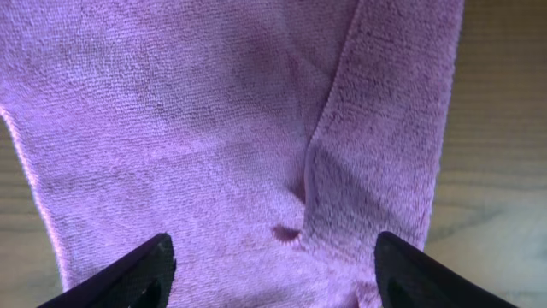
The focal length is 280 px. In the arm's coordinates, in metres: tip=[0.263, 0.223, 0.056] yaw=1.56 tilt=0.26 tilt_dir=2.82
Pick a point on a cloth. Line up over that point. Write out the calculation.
Cloth: at (226, 123)
Where the gripper would land: (261, 191)
Error right in the image ≈ -0.019 m
Error up in the image ≈ 0.040 m
Image right, in the arm's axes = (cos(yaw), sin(yaw)) = (cos(1.56), sin(1.56)) = (0.011, 1.000)
Image up, in the arm's axes = (-sin(yaw), cos(yaw)) = (-1.000, 0.011)
Move = error right * image right + error up * image up = -0.019 * (0.011, 1.000) + 0.040 * (-1.000, 0.011) = (-0.040, -0.019) m
Goal = tip + move = (0.263, 0.223) + (-0.040, -0.019) = (0.223, 0.204) m
Length of the move = sqrt((-0.040)^2 + (-0.019)^2) = 0.044 m
Already lined up (within 0.02 m)? 0.044 >= 0.02, so no
